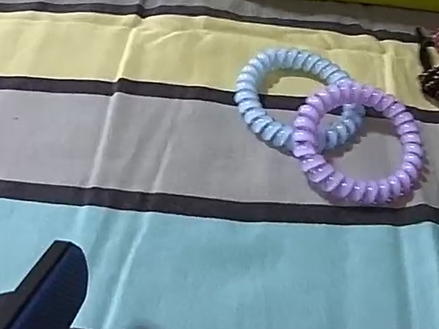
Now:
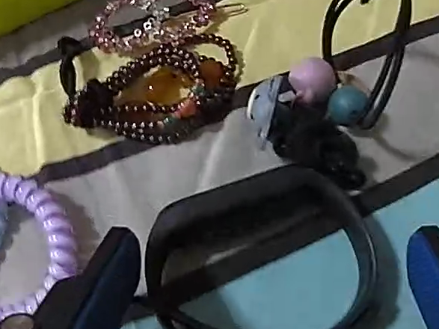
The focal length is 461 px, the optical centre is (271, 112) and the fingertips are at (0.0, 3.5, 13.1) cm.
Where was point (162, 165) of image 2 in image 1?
out of view
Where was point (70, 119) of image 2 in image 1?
[426, 84]
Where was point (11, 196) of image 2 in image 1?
[383, 109]
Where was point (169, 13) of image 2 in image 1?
out of view
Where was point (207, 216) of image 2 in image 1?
out of view
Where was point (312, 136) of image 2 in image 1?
out of view
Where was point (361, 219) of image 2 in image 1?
out of view
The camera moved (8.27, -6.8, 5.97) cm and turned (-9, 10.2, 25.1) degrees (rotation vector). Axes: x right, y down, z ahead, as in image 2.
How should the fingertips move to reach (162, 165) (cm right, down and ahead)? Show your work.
Same point in image 1: out of view, so can't triangulate
Depth by eye: about 14.6 cm
Right of the camera = (x - centre x) * depth / focal length = (162 - 271) * 14.6 / 461 = -3.5 cm
Down from the camera = (y - centre y) * depth / focal length = (165 - 112) * 14.6 / 461 = 1.7 cm
Offset = (right, down, depth) - fingertips = (-3.5, 1.7, 14.6) - (0.0, 3.5, 13.1) = (-3.5, -1.8, 1.5) cm
Between the fingers? no
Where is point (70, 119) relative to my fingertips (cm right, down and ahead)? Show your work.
Same point in image 1: (426, 84)
Lens distortion: too large to triangulate
Depth by eye: about 14.5 cm
Right of the camera: about -6.8 cm
Down from the camera: about 0.2 cm
Offset = (right, down, depth) - fingertips = (-6.8, 0.2, 14.5) - (0.0, 3.5, 13.1) = (-6.8, -3.3, 1.4) cm
Between the fingers? no
